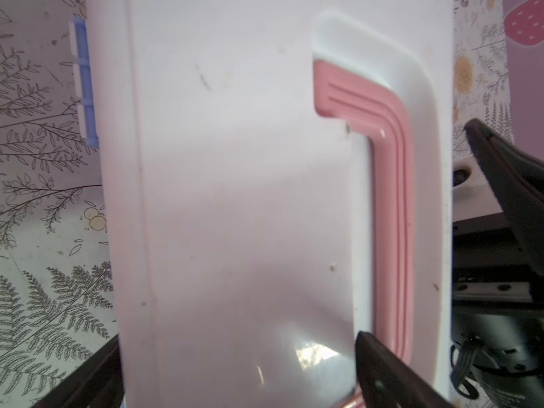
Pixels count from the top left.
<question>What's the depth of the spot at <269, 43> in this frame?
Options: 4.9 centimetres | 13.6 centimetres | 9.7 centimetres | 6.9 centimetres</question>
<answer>6.9 centimetres</answer>
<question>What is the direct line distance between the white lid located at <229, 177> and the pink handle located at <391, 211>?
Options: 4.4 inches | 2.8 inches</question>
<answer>2.8 inches</answer>
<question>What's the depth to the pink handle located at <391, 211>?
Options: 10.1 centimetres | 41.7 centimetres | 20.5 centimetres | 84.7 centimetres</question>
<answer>10.1 centimetres</answer>
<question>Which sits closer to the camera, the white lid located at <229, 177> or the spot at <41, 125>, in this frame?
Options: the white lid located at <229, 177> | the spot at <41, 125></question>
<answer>the white lid located at <229, 177></answer>
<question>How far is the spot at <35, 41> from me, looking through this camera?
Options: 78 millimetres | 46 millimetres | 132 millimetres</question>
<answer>132 millimetres</answer>
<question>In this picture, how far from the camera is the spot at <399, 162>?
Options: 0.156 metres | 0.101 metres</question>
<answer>0.101 metres</answer>
